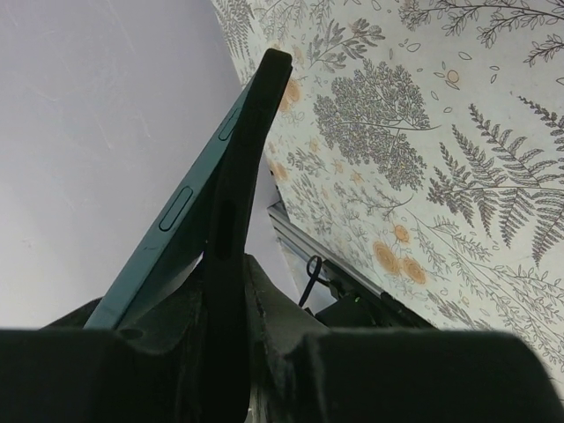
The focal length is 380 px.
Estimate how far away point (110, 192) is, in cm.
64.1
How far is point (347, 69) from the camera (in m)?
0.299
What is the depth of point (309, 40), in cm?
33.0
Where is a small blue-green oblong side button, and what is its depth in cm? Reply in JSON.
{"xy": [184, 196], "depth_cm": 13.0}
